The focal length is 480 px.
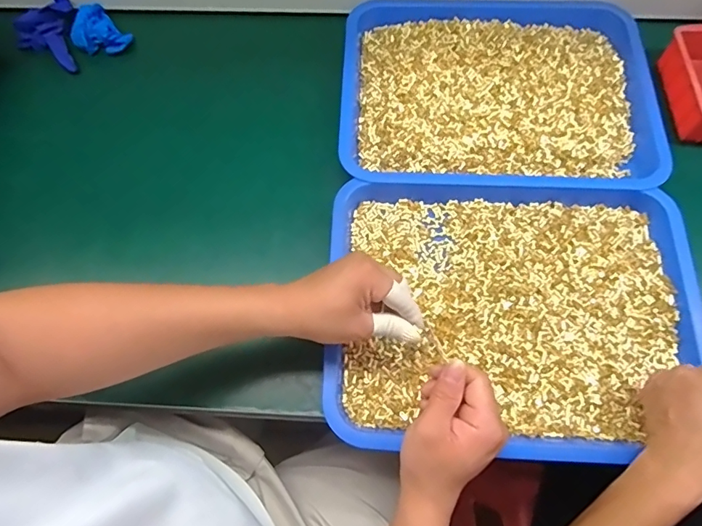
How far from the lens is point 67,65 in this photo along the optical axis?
671 millimetres

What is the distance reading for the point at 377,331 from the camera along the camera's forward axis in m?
0.440

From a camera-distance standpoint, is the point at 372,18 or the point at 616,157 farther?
the point at 372,18

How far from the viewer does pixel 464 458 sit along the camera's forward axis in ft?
1.271

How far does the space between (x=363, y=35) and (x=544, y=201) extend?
0.338 meters

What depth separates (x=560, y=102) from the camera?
0.613 metres

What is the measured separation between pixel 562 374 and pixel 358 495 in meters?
0.276

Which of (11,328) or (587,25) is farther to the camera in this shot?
(587,25)

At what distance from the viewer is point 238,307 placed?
408mm

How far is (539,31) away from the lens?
65.7 centimetres

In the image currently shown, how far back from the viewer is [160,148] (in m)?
0.719

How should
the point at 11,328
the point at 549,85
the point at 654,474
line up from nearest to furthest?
the point at 11,328
the point at 654,474
the point at 549,85

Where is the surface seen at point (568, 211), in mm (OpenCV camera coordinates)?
(252, -60, 568)

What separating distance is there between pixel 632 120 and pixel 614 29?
0.142m

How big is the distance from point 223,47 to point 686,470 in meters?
0.762

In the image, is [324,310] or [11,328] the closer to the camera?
[11,328]

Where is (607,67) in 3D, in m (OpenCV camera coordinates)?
(0.333, -0.254, 0.640)

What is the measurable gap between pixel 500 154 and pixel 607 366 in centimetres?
26.8

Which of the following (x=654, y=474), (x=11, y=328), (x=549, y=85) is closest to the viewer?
(x=11, y=328)

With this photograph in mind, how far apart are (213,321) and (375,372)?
187mm

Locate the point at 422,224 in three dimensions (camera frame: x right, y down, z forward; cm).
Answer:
(8.4, -4.6, 57.7)

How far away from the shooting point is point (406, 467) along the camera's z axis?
0.403 m

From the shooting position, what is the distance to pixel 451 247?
56.1cm
